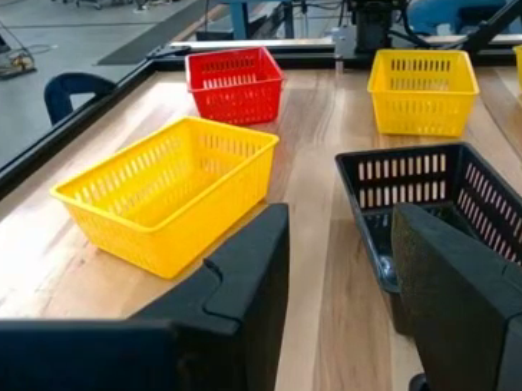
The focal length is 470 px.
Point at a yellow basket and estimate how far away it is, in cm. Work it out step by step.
Pixel: (162, 198)
Endpoints: (98, 245), (243, 128)
Span in the image = √((243 - 98)² + (245 - 128)²) = 186 px
Actual span ≈ 16.0 cm
Depth = focal length · actual span / span in the image = 470 · 16.0 / 186 = 40.4 cm
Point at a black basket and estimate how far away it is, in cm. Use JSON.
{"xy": [433, 176], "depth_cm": 39.4}
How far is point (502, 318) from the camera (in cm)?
6.0
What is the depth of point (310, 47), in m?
0.823
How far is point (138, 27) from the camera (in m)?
4.166
